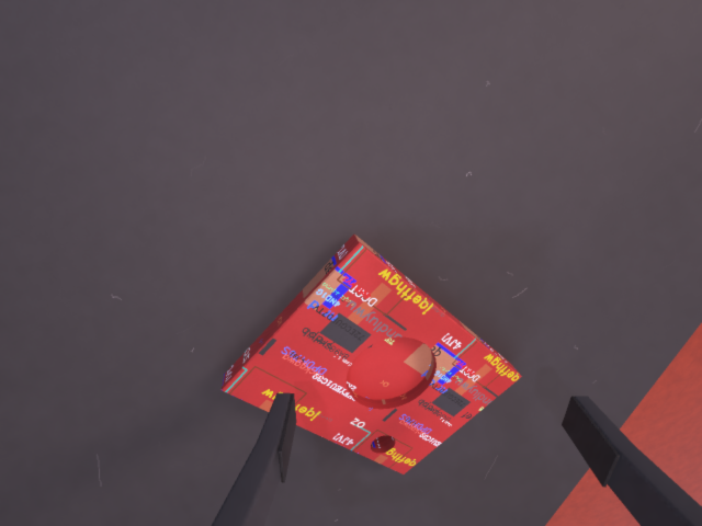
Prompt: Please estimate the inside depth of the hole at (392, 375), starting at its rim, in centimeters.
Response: 0.5 cm

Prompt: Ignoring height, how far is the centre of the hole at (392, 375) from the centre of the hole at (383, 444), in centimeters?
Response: 4.4 cm

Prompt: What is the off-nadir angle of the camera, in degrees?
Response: 28 degrees

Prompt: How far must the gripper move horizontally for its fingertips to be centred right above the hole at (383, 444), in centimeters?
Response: 5.1 cm

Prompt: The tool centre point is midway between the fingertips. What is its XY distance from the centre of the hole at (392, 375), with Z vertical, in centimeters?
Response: 0.9 cm

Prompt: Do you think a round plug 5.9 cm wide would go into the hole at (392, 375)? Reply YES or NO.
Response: NO

